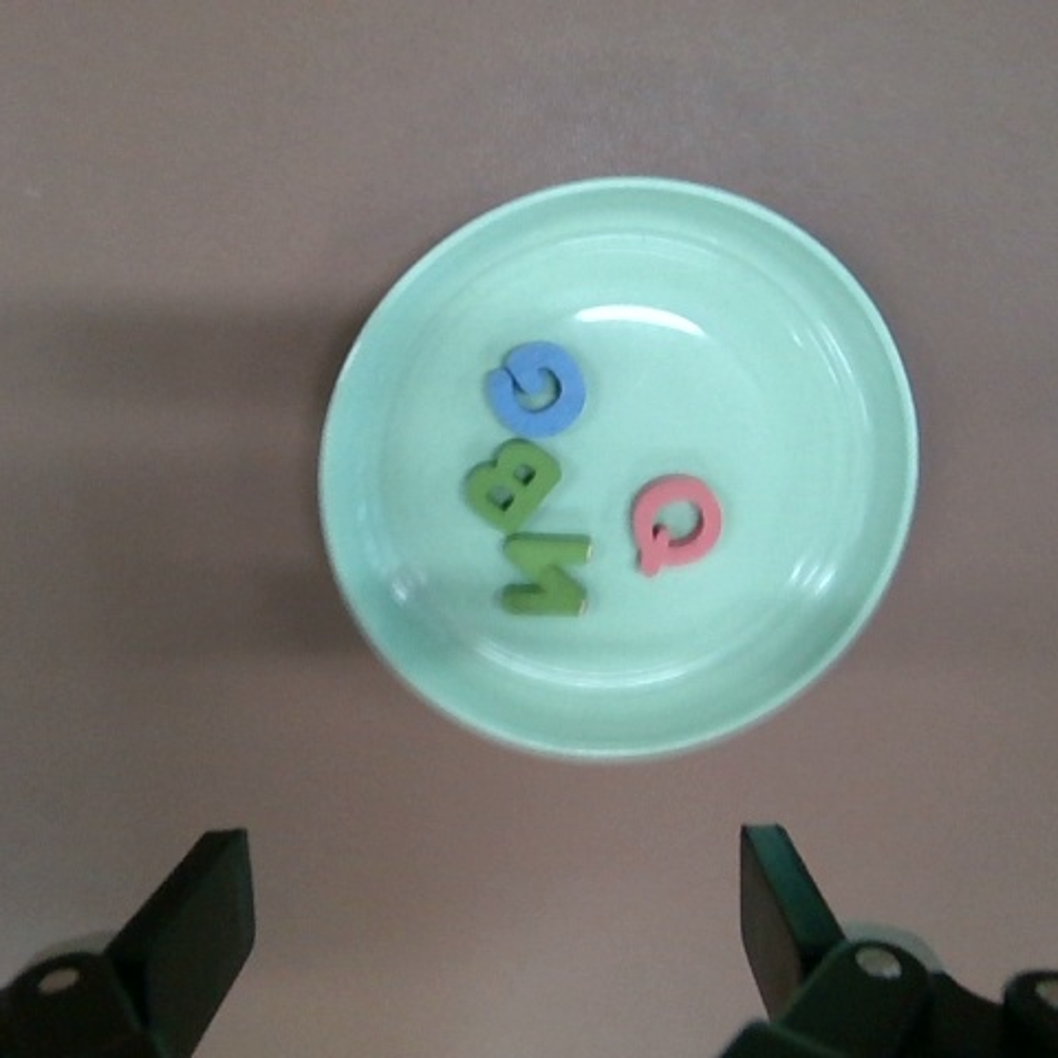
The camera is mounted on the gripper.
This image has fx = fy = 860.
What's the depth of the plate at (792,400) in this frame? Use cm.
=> It's about 29.0cm away.
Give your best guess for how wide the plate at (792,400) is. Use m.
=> Looks like 0.195m.
